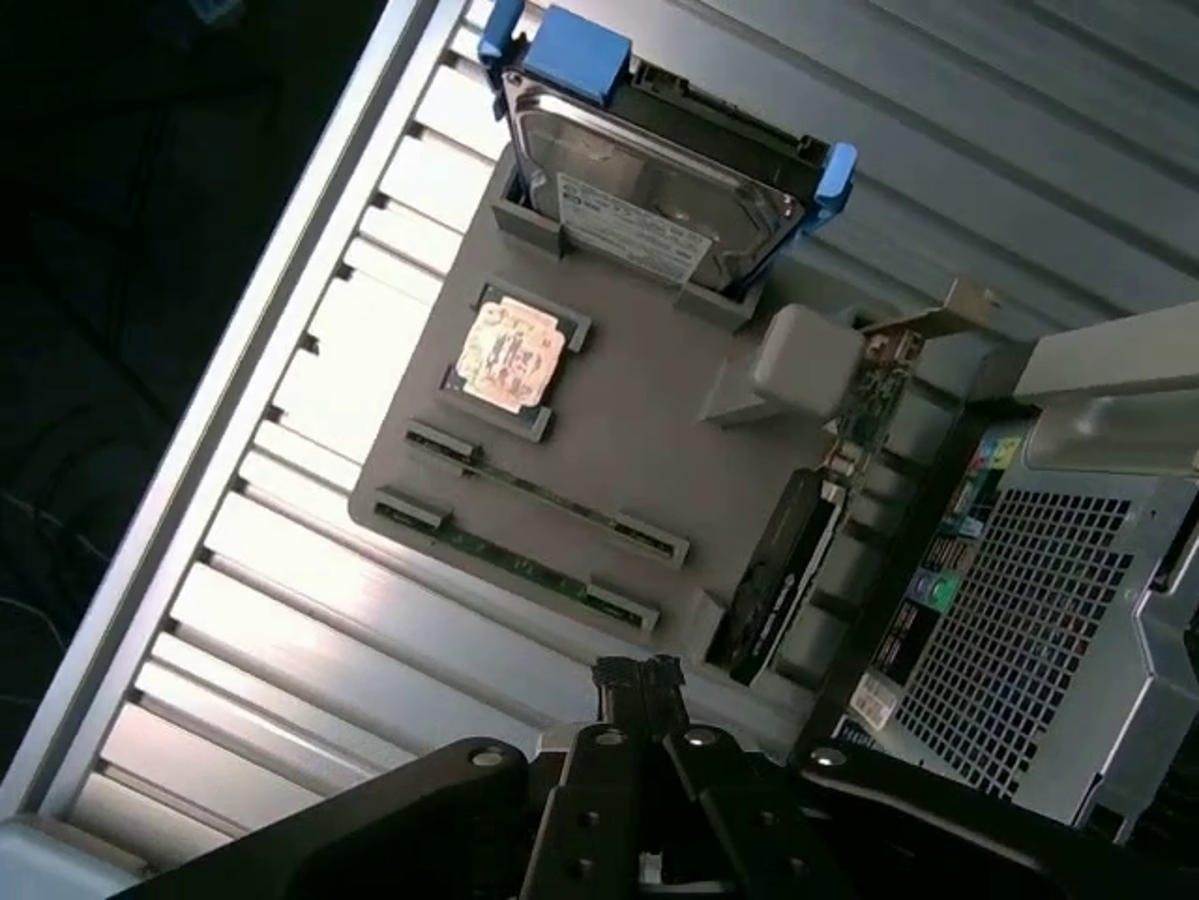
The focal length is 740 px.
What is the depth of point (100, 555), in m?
1.17
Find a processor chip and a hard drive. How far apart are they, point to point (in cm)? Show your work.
Processor chip: at (506, 366), depth ≈ 34.9 cm
Hard drive: at (656, 173), depth ≈ 23.3 cm
Offset across the image ≈ 7.7 cm
Depth offset = 34.9 - 23.3 = 11.6 cm
Total distance = √(offset across the image² + depth offset²) = √(7.7² + 11.6²) = 13.9 cm
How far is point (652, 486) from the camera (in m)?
0.36
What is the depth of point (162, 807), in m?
0.37
